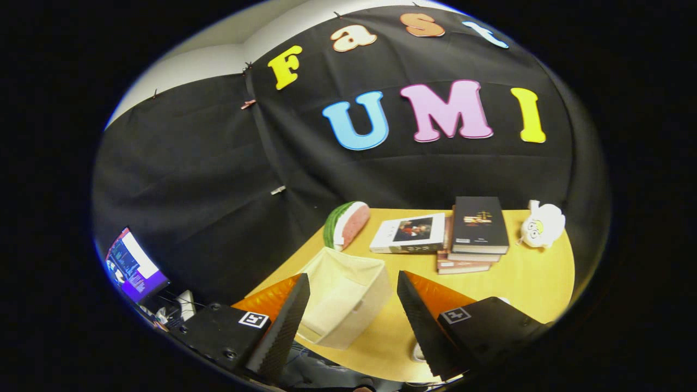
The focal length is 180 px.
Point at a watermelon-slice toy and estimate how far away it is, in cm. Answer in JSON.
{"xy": [346, 224], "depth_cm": 70.0}
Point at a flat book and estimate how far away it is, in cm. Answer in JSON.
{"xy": [408, 233], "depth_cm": 59.9}
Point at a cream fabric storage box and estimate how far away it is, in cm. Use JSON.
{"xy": [346, 296], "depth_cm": 47.2}
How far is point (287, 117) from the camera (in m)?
0.934
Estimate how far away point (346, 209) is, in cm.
76.0
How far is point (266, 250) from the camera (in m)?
1.026
